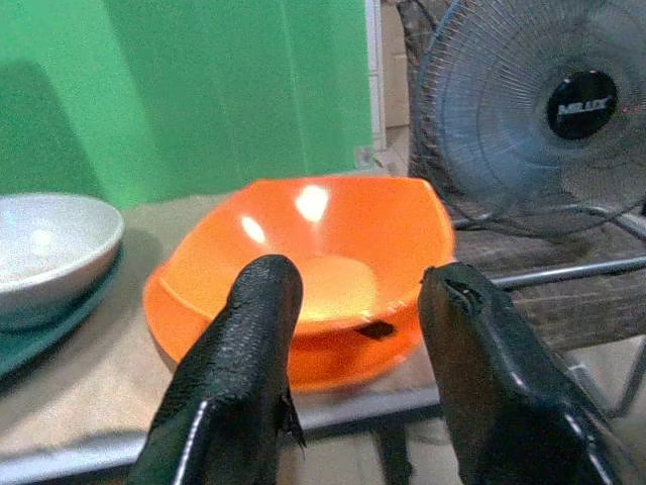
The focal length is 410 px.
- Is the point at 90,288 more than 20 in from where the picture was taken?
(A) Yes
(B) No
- (B) No
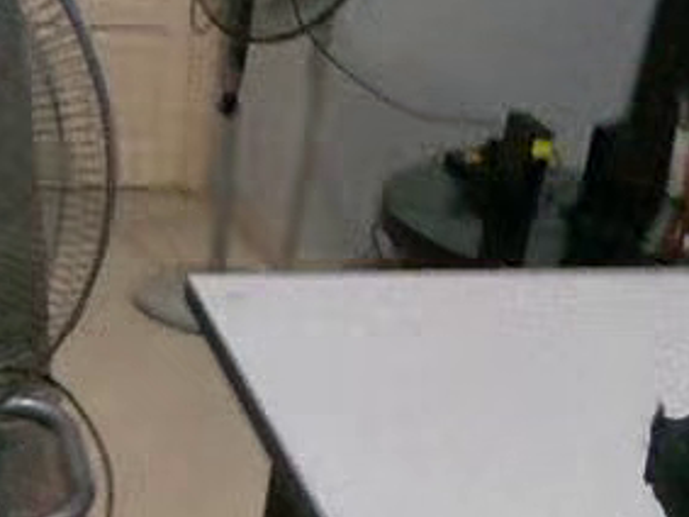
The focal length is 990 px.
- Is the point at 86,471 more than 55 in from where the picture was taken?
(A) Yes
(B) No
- (B) No
